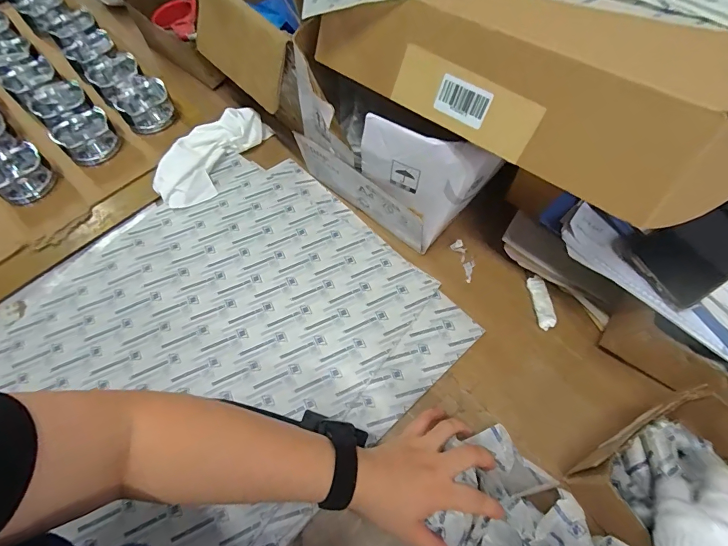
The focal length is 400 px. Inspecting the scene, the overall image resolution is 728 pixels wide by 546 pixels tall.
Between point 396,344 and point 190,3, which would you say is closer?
point 396,344

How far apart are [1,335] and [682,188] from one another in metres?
0.73

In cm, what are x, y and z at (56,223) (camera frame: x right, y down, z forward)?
(-45.5, -7.3, 59.2)

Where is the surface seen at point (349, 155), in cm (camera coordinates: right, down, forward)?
(-1.7, -14.2, 48.5)

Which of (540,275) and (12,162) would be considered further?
(12,162)

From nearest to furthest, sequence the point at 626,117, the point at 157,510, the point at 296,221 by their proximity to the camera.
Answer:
the point at 626,117 → the point at 157,510 → the point at 296,221

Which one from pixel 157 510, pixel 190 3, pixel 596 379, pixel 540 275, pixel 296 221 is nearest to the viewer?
pixel 157 510

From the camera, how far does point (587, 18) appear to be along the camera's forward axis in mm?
309

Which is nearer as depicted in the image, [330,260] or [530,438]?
[530,438]

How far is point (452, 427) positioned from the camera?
1.295 ft

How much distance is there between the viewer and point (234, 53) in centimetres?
55.4

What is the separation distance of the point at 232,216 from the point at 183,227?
70mm

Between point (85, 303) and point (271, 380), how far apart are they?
0.27 meters

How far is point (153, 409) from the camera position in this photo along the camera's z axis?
1.013 feet

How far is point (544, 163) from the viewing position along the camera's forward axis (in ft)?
1.05

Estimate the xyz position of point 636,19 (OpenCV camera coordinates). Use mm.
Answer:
(205, -191, 302)

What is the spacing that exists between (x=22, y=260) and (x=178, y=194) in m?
0.23

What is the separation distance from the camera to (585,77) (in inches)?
11.33

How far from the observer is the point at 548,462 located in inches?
17.32

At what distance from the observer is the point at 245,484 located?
319mm

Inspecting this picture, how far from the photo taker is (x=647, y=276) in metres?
0.41

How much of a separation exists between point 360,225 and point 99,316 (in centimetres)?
36.7

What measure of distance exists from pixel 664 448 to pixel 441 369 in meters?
0.23
